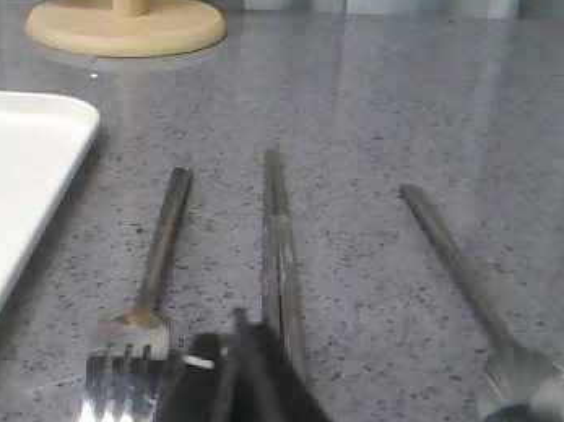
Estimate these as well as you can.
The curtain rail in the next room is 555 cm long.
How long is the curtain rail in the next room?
The curtain rail in the next room is 555 cm long.
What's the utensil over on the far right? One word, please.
Spoon
Estimate depth: the point at (509,25). Answer in centimeters. Roughly is fine. Digits only.
68
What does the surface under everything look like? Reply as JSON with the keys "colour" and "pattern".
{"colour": "grey", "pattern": "speckled"}
Give me the depth of the spoon located at (512,362). Answer in centimeters. Roughly is fine. Digits only.
25
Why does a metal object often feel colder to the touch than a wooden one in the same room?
Metal conducts heat away from your hand faster than wood does.
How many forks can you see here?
Just one
Quick one: depth of the fork located at (142,330)? Answer in centimeters. Roughly is fine. Digits only.
25
